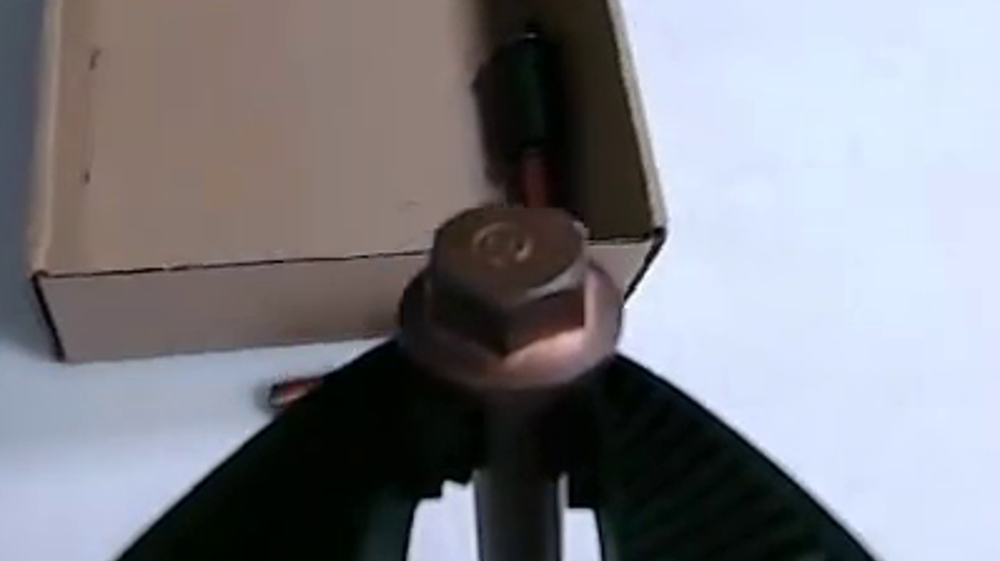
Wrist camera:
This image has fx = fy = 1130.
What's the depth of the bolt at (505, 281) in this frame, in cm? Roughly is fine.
Approximately 11cm.
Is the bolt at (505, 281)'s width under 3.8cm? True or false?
True.
